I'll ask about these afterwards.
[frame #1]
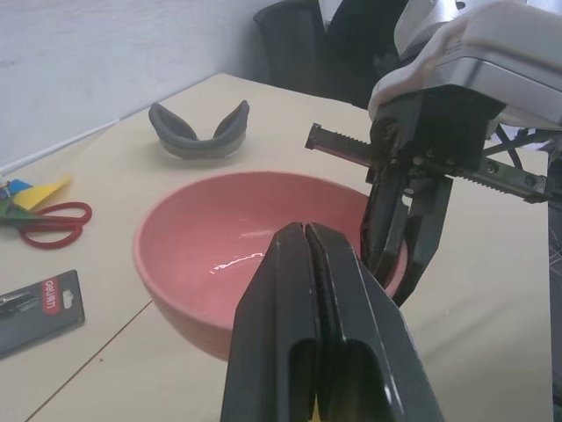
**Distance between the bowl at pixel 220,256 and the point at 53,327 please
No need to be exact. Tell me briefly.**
~0.25 metres

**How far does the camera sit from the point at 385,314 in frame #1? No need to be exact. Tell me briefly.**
0.06 metres.

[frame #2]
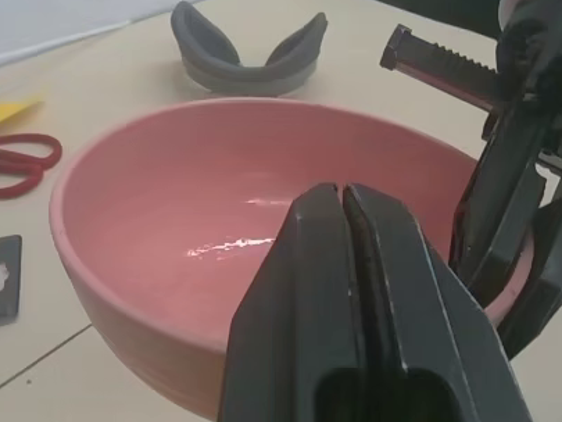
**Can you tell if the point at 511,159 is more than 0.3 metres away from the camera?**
No.

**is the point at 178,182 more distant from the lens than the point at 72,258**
Yes.

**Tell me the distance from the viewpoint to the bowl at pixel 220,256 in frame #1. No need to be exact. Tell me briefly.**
Maybe 0.20 metres.

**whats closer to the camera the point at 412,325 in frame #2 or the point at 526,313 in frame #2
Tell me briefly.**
The point at 412,325 in frame #2 is in front.

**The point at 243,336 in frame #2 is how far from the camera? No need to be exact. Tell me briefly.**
0.07 metres or so.

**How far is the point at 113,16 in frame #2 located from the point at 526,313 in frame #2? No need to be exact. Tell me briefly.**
Around 0.69 metres.

